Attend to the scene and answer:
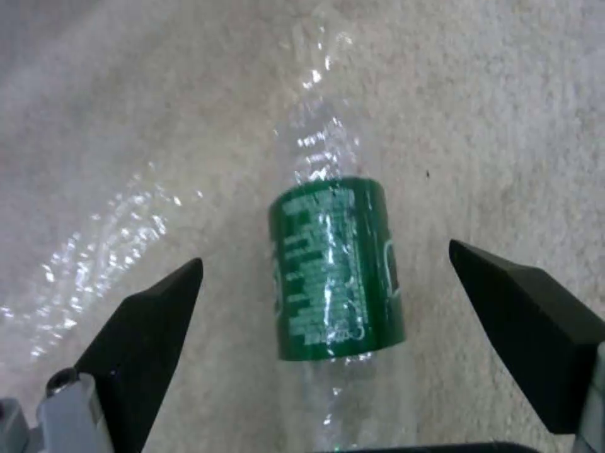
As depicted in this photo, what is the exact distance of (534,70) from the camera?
208 mm

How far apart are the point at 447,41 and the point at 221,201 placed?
0.585 ft

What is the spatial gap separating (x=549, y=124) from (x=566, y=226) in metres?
0.05

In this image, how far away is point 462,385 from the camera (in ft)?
0.52

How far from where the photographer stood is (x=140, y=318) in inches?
3.42

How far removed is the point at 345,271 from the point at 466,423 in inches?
3.82

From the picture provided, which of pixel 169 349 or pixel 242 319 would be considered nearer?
pixel 169 349

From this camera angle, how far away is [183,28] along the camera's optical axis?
0.24 metres

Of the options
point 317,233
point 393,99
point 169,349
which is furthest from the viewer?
point 393,99

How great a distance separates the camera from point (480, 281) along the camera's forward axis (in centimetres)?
10.6

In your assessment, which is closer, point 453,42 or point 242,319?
point 242,319

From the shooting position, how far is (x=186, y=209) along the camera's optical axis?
7.68 inches

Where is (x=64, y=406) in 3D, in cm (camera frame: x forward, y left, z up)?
(6.4, 4.9, -2.9)

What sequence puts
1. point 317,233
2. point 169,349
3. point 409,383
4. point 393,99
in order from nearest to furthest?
point 169,349 < point 317,233 < point 409,383 < point 393,99

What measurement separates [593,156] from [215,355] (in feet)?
0.80

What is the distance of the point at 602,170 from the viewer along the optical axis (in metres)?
0.19

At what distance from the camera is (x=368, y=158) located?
0.20m

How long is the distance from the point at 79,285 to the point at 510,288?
21.8 cm

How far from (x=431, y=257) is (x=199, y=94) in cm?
17.4

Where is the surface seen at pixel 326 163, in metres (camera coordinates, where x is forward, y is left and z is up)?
(0.197, -0.015, 0.028)

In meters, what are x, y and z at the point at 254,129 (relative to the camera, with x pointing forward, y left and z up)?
(0.208, 0.032, 0.047)

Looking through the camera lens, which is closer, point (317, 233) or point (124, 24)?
point (317, 233)

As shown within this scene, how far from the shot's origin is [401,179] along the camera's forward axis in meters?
0.19
